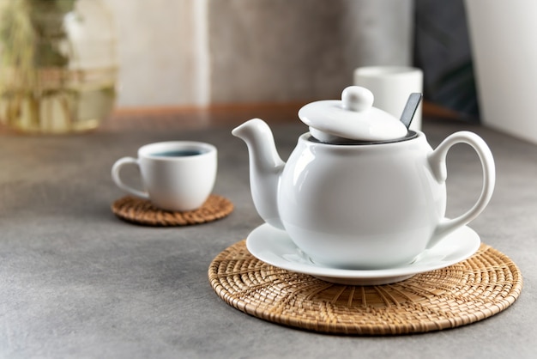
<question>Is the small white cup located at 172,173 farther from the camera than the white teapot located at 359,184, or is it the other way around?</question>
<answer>The small white cup</answer>
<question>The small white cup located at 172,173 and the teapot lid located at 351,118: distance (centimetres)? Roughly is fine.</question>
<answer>29 cm</answer>
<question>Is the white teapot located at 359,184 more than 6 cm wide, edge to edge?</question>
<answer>Yes</answer>
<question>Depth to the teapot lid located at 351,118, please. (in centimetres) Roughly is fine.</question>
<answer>72 cm</answer>
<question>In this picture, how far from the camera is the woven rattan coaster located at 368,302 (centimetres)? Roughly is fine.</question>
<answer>74 cm</answer>
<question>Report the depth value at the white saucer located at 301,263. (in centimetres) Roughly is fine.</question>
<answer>76 cm</answer>
